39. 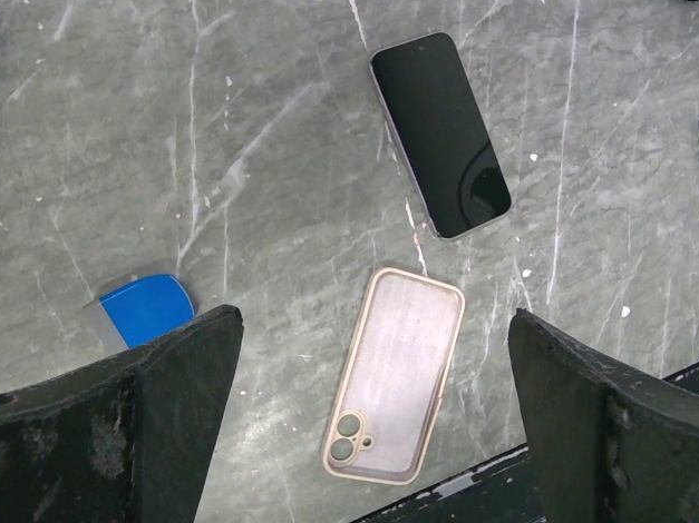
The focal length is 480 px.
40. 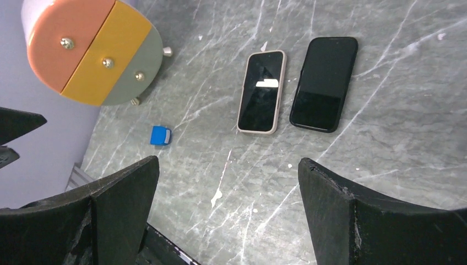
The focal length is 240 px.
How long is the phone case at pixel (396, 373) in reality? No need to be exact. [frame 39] close to 16 centimeters
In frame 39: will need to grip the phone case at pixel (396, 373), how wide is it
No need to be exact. Approximately 8 centimeters.
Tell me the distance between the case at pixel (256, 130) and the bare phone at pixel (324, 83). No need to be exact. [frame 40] Roughly 13 centimeters in a straight line.
